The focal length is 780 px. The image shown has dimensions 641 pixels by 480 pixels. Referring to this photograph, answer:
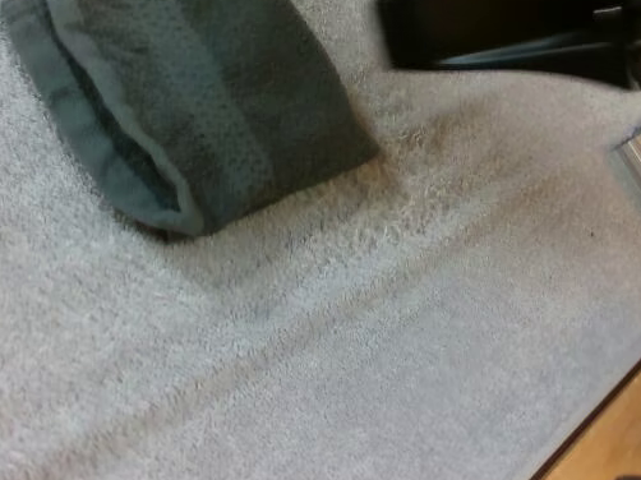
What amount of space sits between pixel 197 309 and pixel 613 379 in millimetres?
271

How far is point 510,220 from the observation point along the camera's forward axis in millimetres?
470

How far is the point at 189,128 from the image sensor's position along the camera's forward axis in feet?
1.164

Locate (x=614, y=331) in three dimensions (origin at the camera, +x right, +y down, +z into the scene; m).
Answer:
(0.186, 0.058, 0.487)

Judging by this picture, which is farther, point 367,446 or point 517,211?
point 517,211

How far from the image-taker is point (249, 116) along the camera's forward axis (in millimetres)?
370

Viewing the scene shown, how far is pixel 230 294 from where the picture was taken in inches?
14.00

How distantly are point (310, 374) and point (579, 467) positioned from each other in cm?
17.7

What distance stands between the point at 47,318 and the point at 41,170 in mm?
62

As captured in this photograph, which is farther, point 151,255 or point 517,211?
point 517,211

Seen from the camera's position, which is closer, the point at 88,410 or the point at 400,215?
the point at 88,410

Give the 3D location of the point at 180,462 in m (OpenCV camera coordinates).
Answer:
(-0.057, 0.091, 0.320)

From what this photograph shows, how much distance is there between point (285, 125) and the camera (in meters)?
0.380

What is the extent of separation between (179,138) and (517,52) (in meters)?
0.167

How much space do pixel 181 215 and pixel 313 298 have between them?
0.077m

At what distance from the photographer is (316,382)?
364 millimetres

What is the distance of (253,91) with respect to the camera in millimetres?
375

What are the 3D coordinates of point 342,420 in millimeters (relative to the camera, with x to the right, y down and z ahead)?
(11, 85, 365)

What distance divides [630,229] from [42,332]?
392 mm

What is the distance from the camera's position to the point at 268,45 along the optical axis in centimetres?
38.2

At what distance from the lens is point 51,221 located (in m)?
0.323
